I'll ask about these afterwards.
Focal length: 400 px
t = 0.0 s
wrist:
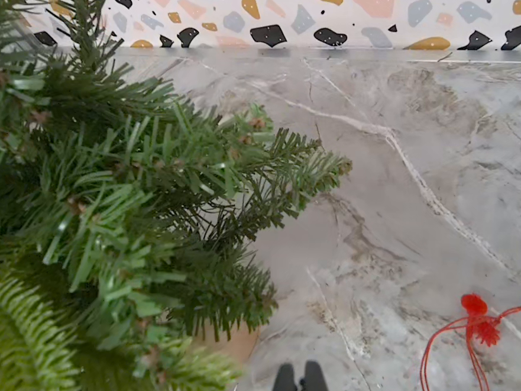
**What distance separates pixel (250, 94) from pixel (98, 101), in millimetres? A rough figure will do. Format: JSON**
{"result_mm": 394}

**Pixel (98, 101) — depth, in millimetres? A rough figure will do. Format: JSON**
{"result_mm": 166}

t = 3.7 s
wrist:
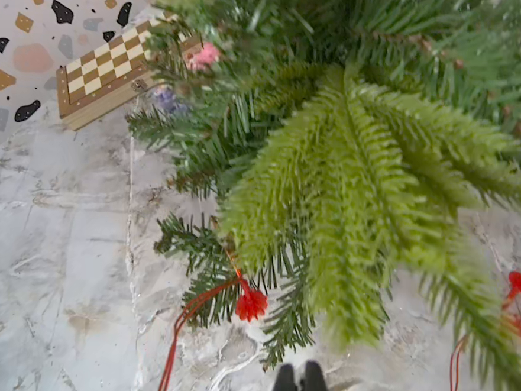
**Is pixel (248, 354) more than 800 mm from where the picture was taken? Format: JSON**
{"result": false}

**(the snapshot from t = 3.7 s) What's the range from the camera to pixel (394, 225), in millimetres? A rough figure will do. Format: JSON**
{"result_mm": 107}

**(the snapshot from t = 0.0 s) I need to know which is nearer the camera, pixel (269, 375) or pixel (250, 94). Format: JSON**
{"result": "pixel (269, 375)"}

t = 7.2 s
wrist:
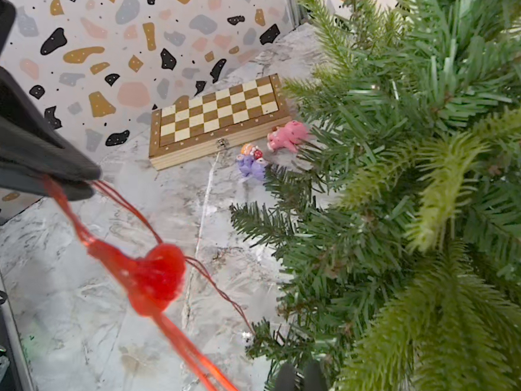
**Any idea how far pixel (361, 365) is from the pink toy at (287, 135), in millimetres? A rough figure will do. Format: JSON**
{"result_mm": 470}

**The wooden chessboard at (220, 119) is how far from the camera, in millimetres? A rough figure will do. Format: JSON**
{"result_mm": 676}

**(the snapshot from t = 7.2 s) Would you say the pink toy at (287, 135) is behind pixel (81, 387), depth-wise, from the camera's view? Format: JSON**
{"result": true}

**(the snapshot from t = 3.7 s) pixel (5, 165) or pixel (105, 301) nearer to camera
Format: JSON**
{"result": "pixel (105, 301)"}

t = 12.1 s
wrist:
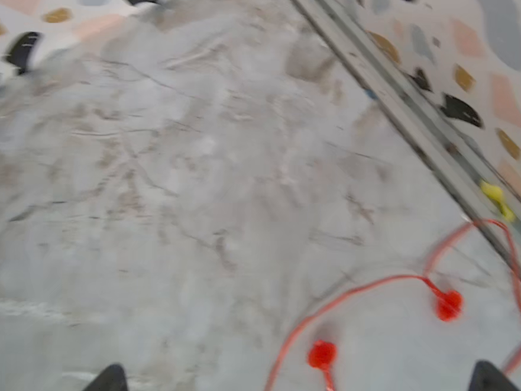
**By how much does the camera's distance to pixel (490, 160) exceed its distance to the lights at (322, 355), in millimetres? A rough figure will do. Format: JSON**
{"result_mm": 68}

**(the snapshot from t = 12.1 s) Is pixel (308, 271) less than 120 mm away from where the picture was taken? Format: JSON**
{"result": false}

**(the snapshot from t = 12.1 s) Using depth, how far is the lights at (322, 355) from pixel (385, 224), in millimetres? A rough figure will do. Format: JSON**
{"result_mm": 95}

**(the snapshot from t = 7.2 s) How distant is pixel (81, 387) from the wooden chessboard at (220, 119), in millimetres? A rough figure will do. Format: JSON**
{"result_mm": 394}

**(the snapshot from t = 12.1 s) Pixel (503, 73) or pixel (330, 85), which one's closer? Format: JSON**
{"result": "pixel (503, 73)"}

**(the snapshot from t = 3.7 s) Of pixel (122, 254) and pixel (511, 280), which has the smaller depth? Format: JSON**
{"result": "pixel (511, 280)"}

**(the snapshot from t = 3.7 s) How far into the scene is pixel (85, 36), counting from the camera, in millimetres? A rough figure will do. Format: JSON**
{"result_mm": 775}

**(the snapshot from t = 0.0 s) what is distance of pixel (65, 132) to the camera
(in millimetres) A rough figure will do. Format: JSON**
{"result_mm": 162}

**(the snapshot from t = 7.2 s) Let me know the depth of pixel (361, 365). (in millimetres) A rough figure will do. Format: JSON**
{"result_mm": 176}

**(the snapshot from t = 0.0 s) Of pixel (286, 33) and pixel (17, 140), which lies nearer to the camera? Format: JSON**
{"result": "pixel (17, 140)"}

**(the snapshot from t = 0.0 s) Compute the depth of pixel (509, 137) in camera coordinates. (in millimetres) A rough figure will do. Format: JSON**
{"result_mm": 381}

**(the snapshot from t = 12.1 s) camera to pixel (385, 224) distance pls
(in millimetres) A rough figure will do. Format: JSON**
{"result_mm": 286}

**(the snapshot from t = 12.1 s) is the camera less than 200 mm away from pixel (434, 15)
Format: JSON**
{"result": false}

